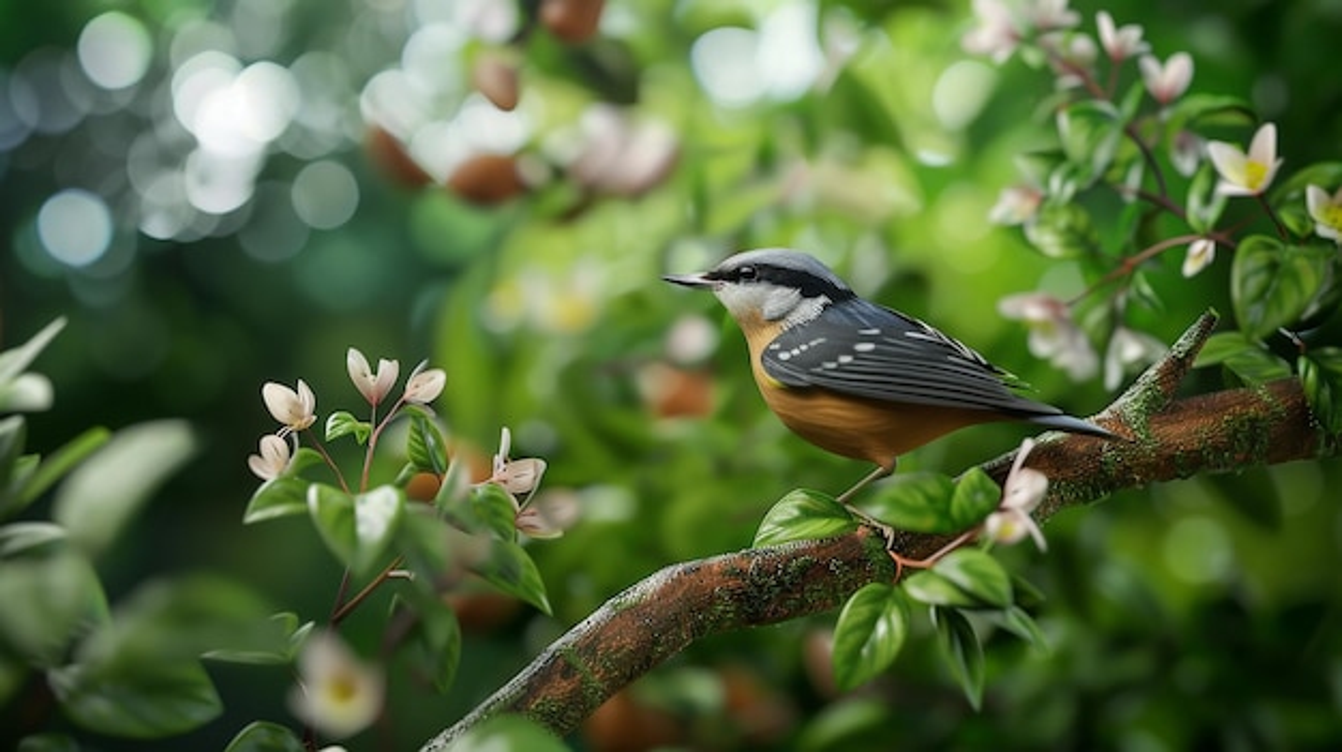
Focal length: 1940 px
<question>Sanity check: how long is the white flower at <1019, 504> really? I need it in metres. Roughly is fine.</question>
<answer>0.03</answer>
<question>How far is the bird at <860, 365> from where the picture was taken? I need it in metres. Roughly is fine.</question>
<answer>0.55</answer>
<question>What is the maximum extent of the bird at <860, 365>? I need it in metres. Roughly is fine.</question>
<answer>0.14</answer>
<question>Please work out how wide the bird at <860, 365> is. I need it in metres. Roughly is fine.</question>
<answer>0.06</answer>
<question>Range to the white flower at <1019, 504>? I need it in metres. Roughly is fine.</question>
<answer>0.51</answer>
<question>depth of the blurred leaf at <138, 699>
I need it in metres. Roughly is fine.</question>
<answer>0.48</answer>
